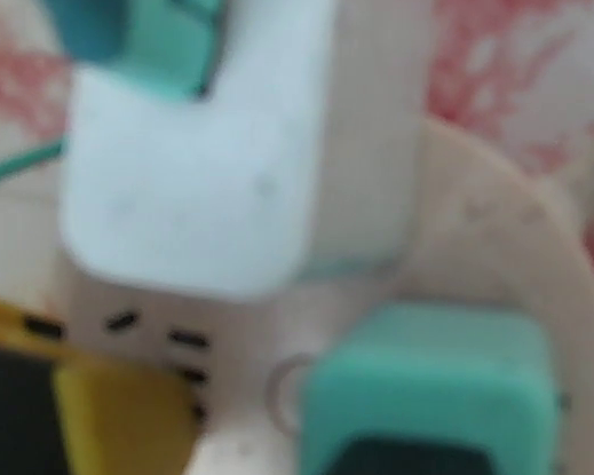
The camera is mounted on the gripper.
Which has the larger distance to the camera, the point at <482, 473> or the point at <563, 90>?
the point at <563, 90>
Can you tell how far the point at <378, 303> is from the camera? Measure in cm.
11.7 cm
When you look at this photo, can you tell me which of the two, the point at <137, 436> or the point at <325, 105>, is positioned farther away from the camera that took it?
the point at <137, 436>
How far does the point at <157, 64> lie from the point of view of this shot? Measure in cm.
7.0 cm
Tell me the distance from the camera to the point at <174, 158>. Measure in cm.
7.8 cm
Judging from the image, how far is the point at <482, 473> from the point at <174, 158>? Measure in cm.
4.3 cm
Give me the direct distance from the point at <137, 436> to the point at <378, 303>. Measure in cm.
4.2 cm
